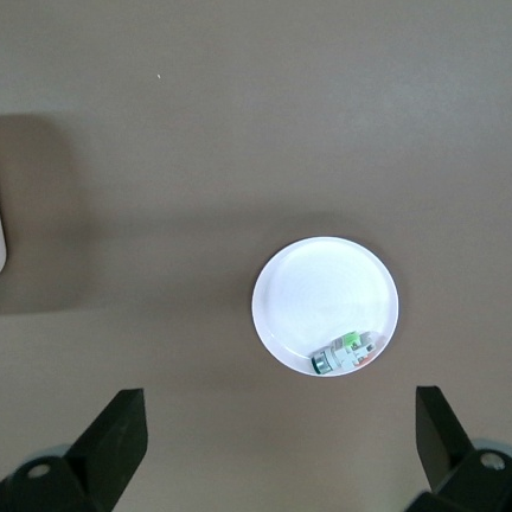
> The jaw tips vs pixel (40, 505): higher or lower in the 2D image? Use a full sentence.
The jaw tips are higher in the 2D image.
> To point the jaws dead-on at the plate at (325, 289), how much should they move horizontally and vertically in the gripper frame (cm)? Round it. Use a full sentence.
The alignment correction needed for the plate at (325, 289) in gripper coordinates is 3 centimeters right and 7 centimeters down.
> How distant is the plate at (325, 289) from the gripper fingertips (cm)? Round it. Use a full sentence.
Right now, the plate is 43 centimeters from the gripper tips.
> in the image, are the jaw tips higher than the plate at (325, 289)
No.
